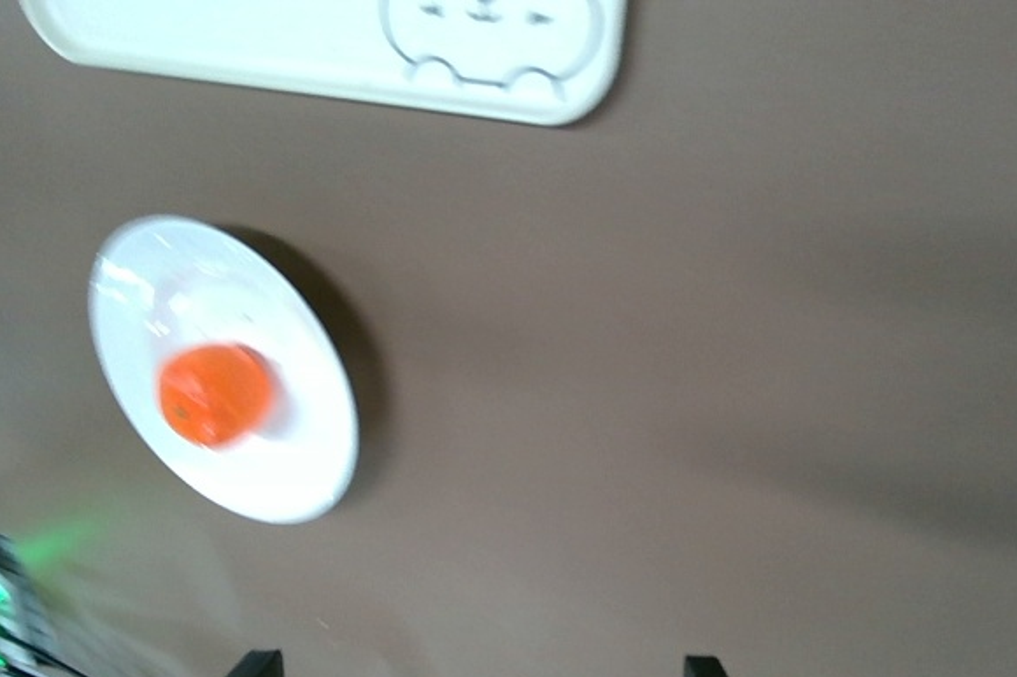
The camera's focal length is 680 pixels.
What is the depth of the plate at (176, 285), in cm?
45.2
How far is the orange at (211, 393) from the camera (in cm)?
45.3
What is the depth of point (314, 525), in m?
0.54
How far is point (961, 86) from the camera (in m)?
0.27
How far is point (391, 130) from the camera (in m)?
0.37
